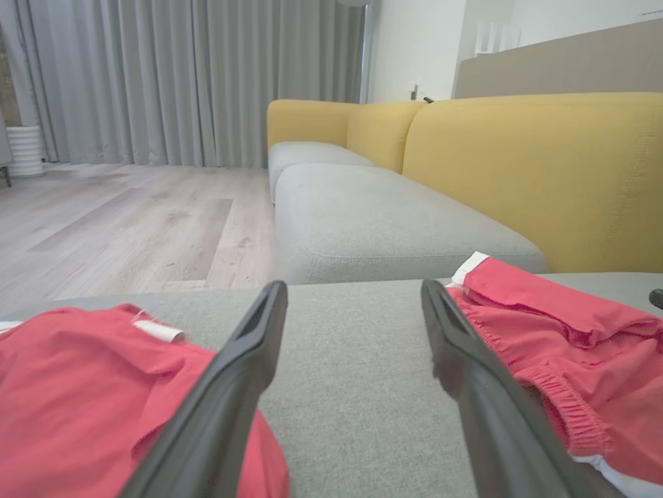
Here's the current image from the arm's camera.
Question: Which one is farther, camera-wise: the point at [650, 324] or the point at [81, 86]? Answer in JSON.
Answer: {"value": "point at [81, 86]"}

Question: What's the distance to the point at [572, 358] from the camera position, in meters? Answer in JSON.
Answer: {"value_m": 0.249}

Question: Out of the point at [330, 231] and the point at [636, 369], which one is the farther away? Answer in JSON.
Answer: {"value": "point at [330, 231]"}

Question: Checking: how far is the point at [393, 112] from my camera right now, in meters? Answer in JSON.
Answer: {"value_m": 1.763}

